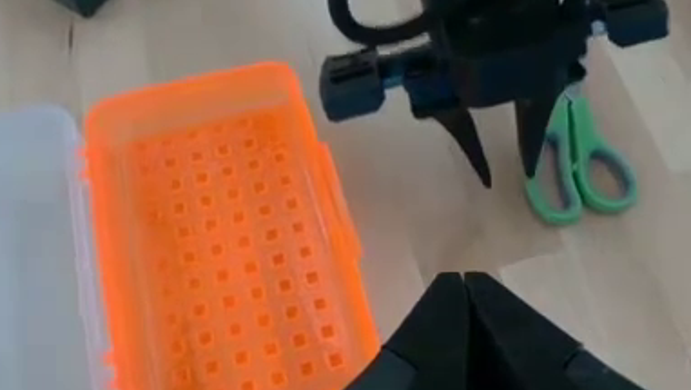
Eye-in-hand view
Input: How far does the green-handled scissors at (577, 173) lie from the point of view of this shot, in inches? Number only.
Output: 15.2
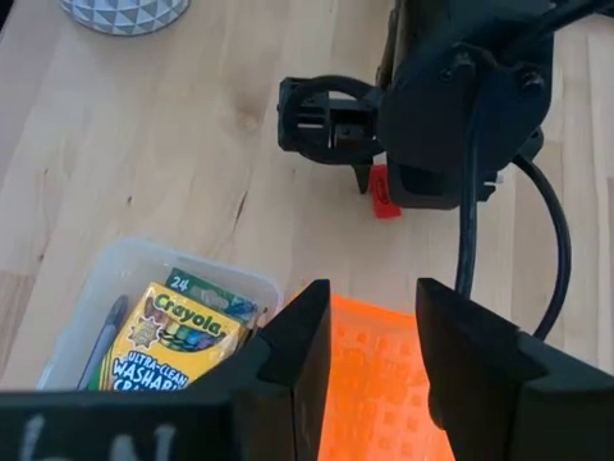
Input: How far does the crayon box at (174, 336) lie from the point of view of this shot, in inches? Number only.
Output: 11.3
